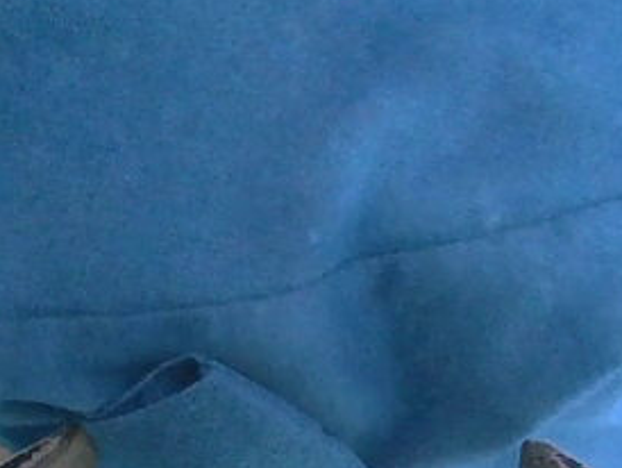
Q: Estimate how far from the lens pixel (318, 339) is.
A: Depth: 162 mm.
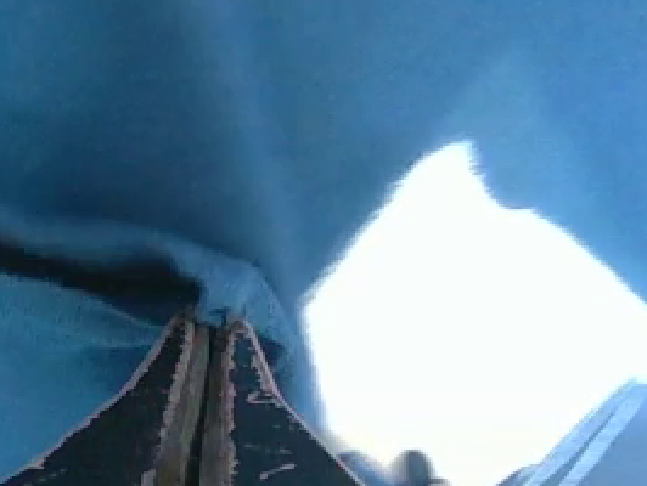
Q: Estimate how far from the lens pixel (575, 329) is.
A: Depth: 230 mm.
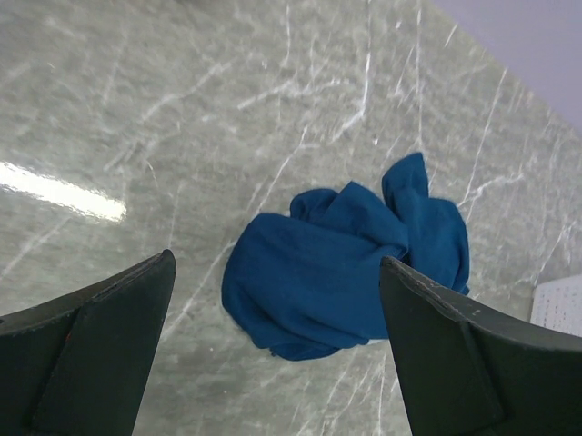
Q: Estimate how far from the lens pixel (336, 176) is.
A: Depth: 440 mm.
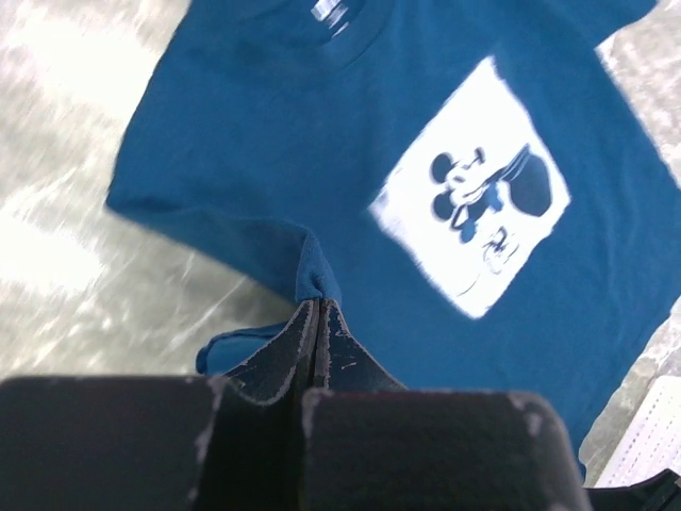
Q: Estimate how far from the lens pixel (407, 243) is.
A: Depth: 365 mm.
